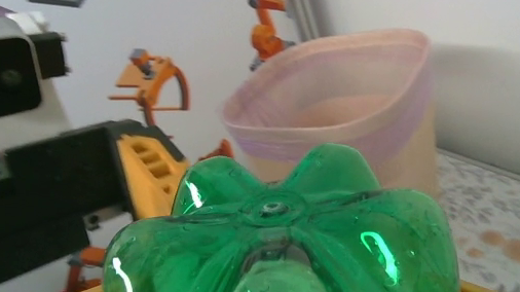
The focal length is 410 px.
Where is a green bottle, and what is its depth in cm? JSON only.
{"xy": [308, 284], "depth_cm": 5.5}
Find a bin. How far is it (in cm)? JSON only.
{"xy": [357, 90], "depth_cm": 65.3}
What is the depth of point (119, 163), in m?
0.232
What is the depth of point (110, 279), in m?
0.064
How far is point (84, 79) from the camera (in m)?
0.703
